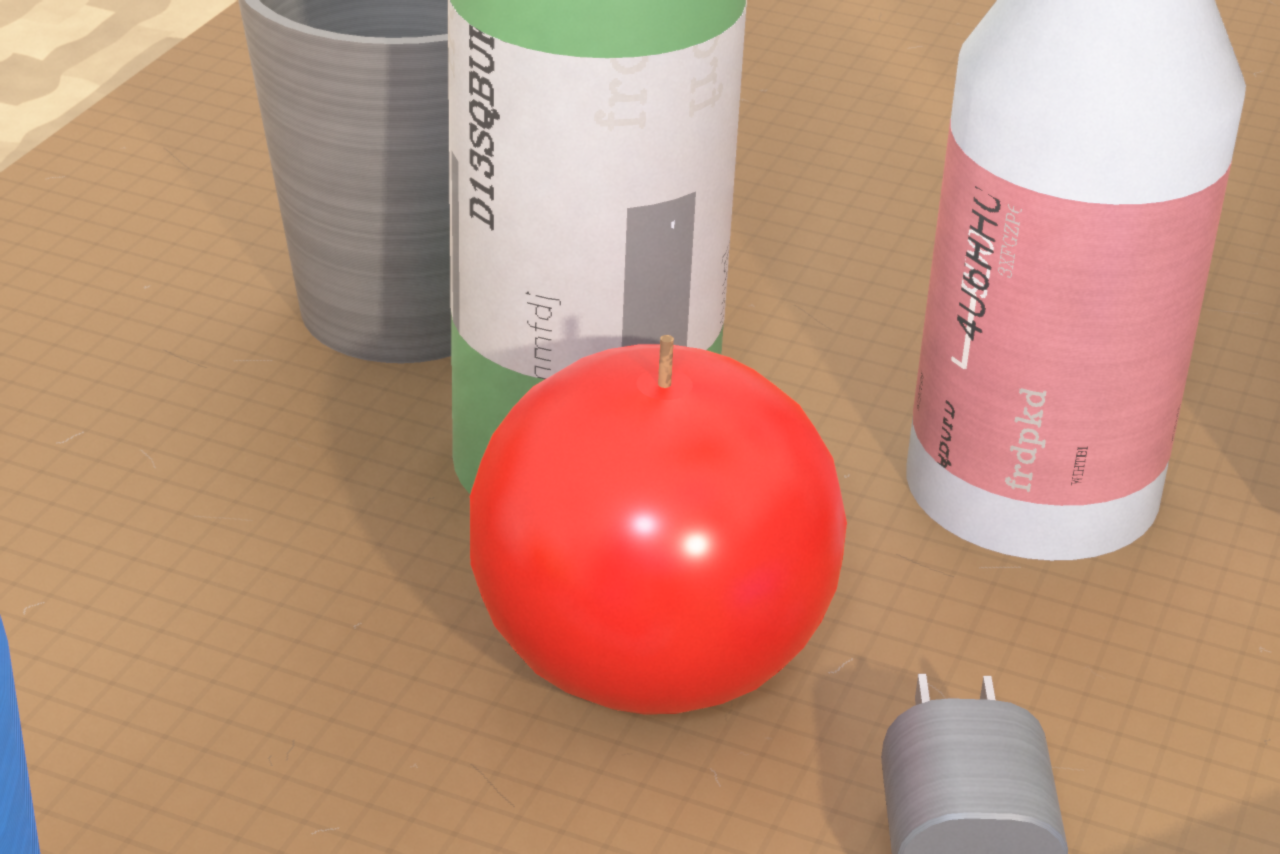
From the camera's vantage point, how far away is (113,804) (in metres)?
0.438

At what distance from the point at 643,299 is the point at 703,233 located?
18 millimetres

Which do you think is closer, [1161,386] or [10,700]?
[10,700]

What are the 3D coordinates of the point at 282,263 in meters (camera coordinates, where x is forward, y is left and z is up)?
(0.600, 0.092, 0.042)

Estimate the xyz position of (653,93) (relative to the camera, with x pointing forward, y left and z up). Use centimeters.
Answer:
(45.2, -0.3, 6.5)

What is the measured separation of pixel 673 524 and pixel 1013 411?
10.2 cm

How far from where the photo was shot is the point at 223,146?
650 millimetres

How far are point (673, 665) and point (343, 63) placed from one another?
6.38 inches

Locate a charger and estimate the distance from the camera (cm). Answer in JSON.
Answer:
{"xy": [970, 778], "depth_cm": 41.4}

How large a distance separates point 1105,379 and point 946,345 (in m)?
0.035

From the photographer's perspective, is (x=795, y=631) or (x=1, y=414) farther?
(x=1, y=414)

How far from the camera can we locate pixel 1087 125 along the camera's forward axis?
0.451 metres

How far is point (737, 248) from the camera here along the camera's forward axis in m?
0.615

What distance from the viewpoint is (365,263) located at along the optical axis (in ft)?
1.785

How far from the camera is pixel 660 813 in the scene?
441mm

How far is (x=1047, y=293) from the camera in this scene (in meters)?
0.472

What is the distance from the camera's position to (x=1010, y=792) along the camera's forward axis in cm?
41.1
